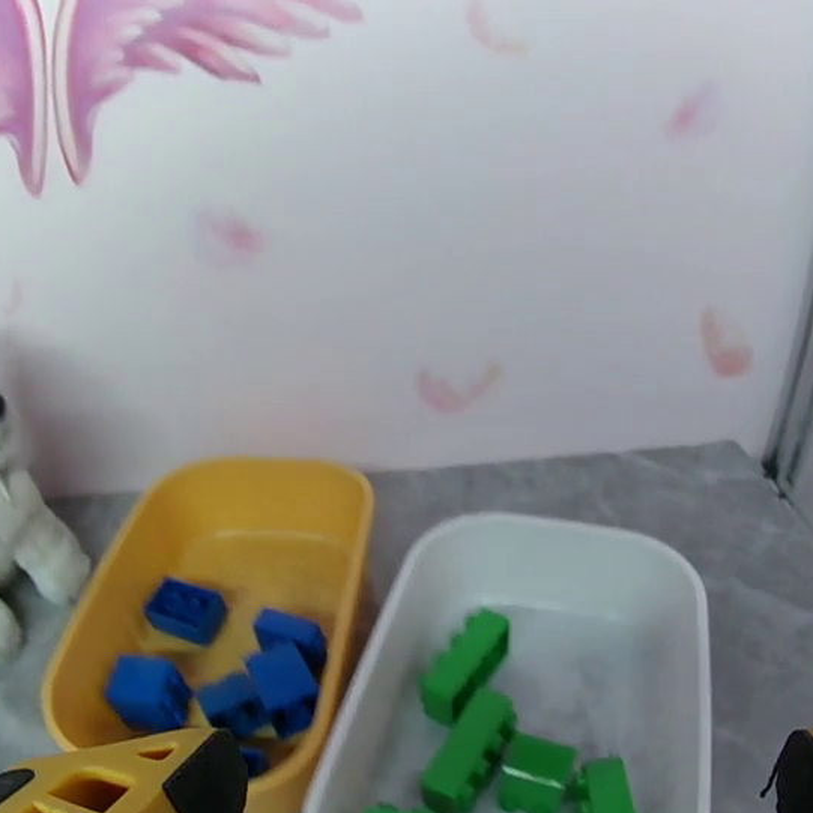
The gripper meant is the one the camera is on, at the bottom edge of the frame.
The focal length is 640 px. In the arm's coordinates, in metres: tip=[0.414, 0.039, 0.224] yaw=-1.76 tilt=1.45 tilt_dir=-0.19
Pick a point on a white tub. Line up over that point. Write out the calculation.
White tub: pixel (547, 550)
Where the gripper would land: below the image
Error right in the image ≈ 0.027 m
Error up in the image ≈ 0.232 m
Image right, in the arm's axes = (cos(yaw), sin(yaw)) = (cos(-1.76), sin(-1.76)) = (-0.188, -0.982)
Image up, in the arm's axes = (-sin(yaw), cos(yaw)) = (0.982, -0.188)
Move = error right · image right + error up · image up = 0.027 · (-0.188, -0.982) + 0.232 · (0.982, -0.188) = (0.223, -0.070) m
New position = tip + move = (0.414, 0.039) + (0.223, -0.070) = (0.637, -0.031) m
Length of the move = √(0.223² + (-0.070)²) = 0.234 m
Lined up before the move (within 0.02 m)? 0.234 ≥ 0.02, so no
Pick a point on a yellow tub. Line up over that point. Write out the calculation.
Yellow tub: pixel (262, 519)
Where the gripper would land: below the image
Error right in the image ≈ -0.171 m
Error up in the image ≈ 0.285 m
Image right, in the arm's axes = (cos(yaw), sin(yaw)) = (cos(-1.76), sin(-1.76)) = (-0.188, -0.982)
Image up, in the arm's axes = (-sin(yaw), cos(yaw)) = (0.982, -0.188)
Move = error right · image right + error up · image up = -0.171 · (-0.188, -0.982) + 0.285 · (0.982, -0.188) = (0.312, 0.114) m
New position = tip + move = (0.414, 0.039) + (0.312, 0.114) = (0.726, 0.153) m
Length of the move = √(0.312² + 0.114²) = 0.332 m
Lined up before the move (within 0.02 m)? 0.332 ≥ 0.02, so no
